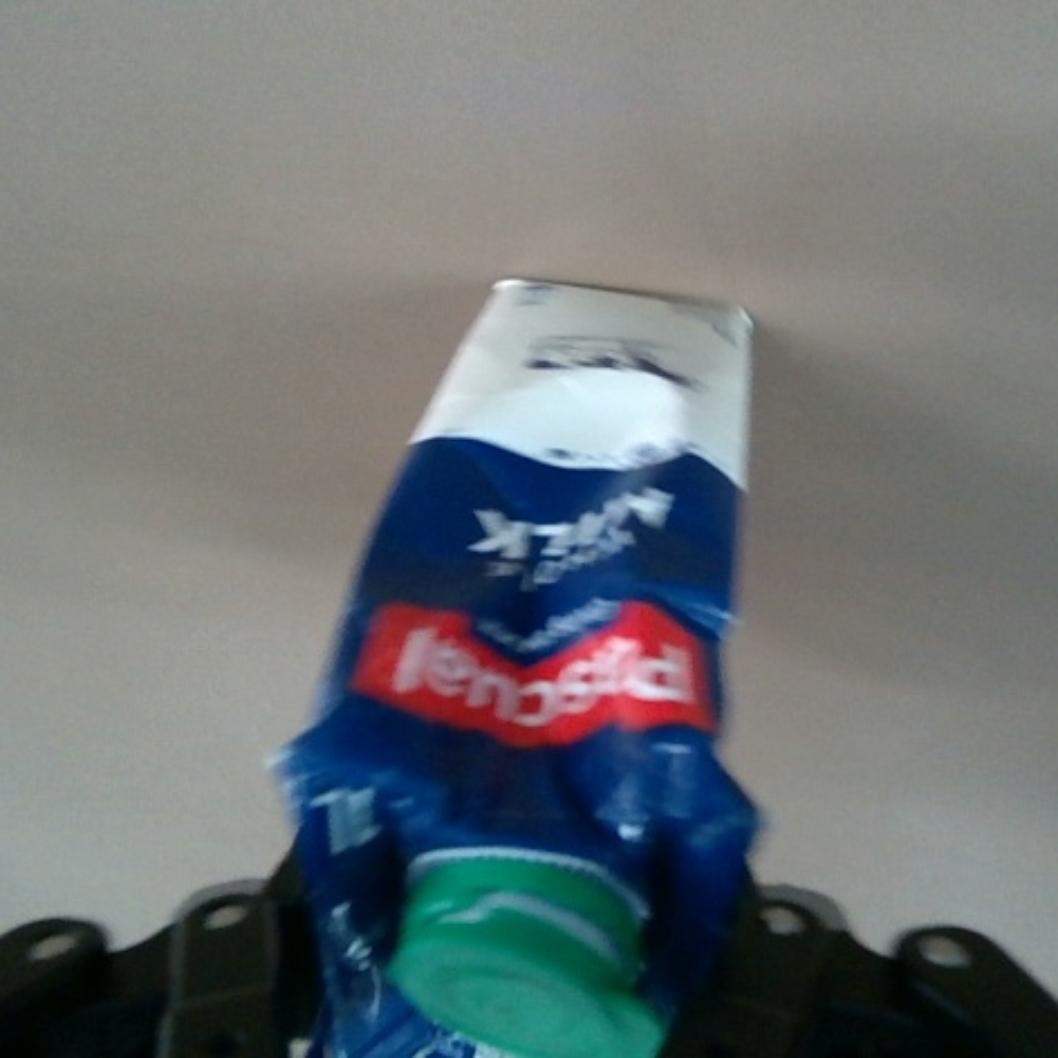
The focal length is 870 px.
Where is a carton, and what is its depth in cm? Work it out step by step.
Location: (565, 635)
Opposite edges: (328, 667), (722, 667)
Apparent span = 722 - 328 = 394 px
Real span ~ 5.7 cm
Depth = focal length * real span / apparent span = 870 * 5.7 / 394 = 12.6 cm
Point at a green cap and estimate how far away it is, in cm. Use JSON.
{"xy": [521, 958], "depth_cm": 10.2}
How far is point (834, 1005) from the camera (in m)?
0.103
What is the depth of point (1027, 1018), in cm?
9.4
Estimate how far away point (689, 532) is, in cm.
15.0
